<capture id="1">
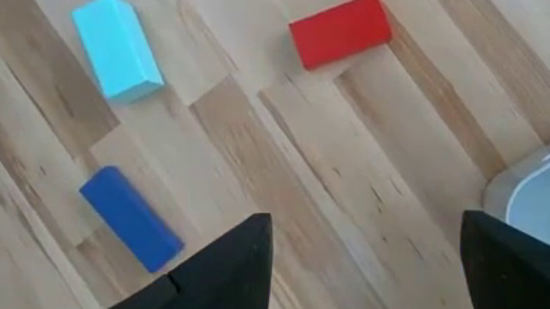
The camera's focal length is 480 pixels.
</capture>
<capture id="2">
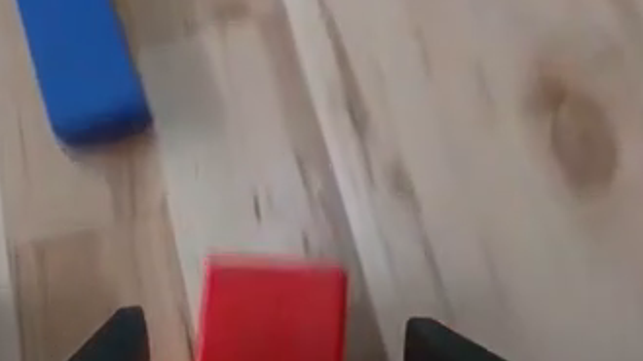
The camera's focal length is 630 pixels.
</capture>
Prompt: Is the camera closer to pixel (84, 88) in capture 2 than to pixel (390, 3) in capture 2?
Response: yes

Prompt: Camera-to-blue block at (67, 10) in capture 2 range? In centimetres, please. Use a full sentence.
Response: In camera coordinates, the blue block at (67, 10) in capture 2 has a depth of 16.7 cm.

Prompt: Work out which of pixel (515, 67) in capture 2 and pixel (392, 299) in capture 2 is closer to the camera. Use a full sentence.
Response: When pixel (515, 67) in capture 2 and pixel (392, 299) in capture 2 are compared by distance to the camera, the closer is pixel (392, 299) in capture 2.

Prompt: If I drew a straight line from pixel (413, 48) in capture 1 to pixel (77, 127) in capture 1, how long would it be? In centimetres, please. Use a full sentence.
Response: The straight-line distance between pixel (413, 48) in capture 1 and pixel (77, 127) in capture 1 is 24.0 cm.

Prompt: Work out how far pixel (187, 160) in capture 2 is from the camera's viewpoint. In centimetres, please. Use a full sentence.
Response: The estimated depth of pixel (187, 160) in capture 2 from the camera is 16.4 cm.

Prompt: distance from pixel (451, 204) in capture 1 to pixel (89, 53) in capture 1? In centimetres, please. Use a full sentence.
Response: Pixel (451, 204) in capture 1 and pixel (89, 53) in capture 1 are 25.4 cm apart.

